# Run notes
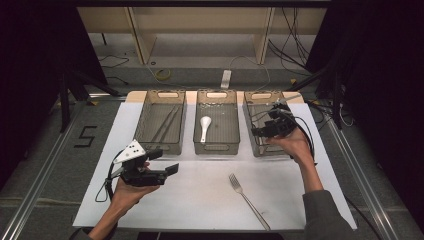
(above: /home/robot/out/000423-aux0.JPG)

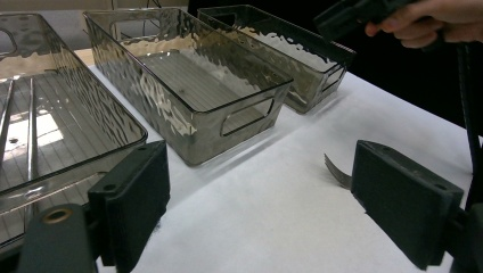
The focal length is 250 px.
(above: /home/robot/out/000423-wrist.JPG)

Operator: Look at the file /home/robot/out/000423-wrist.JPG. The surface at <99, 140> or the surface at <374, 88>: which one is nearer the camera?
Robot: the surface at <99, 140>
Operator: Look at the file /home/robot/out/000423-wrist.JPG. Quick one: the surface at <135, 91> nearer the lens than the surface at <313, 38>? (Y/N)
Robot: Y
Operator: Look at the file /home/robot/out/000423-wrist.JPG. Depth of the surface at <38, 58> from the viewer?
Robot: 32.3 cm
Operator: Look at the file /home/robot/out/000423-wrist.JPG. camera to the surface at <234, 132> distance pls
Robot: 28.5 cm
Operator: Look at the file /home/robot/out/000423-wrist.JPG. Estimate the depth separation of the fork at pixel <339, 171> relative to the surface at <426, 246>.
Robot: 22.6 cm
